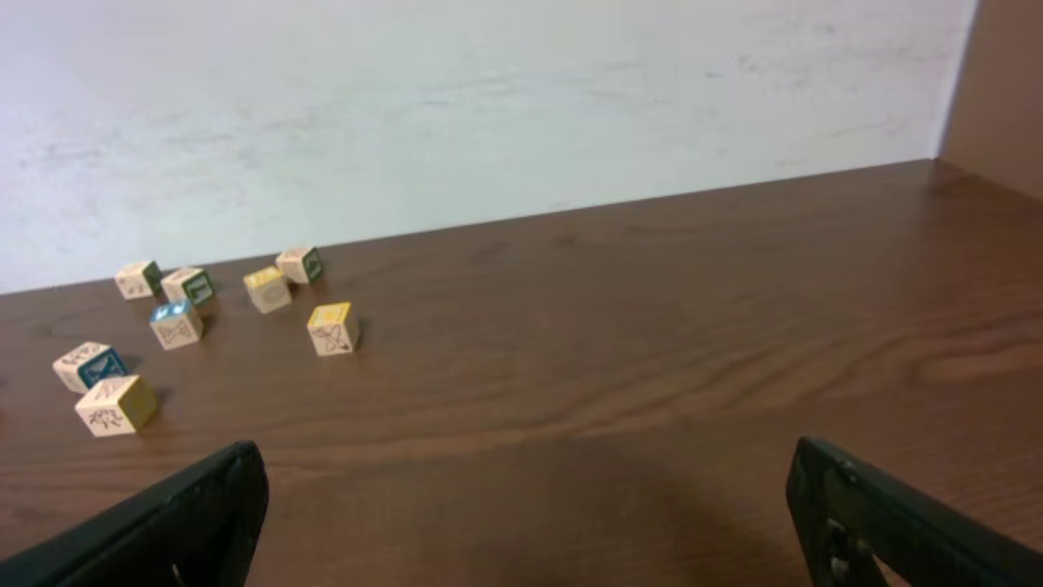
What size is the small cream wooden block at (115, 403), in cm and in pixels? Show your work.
Actual span ~ 4.4 cm
Opposite edges: (96, 384), (139, 428)
Span in pixels = sqrt((139 - 96)**2 + (428 - 384)**2) = 62 px
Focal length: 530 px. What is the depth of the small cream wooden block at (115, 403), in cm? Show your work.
Depth = focal length * actual span / span in pixels = 530 * 4.4 / 62 = 37.6 cm
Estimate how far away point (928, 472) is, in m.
0.271
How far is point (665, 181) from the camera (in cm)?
61.1
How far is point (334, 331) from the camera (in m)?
0.415
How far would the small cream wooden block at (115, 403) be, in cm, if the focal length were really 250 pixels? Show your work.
Depth = focal length * actual span / span in pixels = 250 * 4.4 / 62 = 17.7 cm
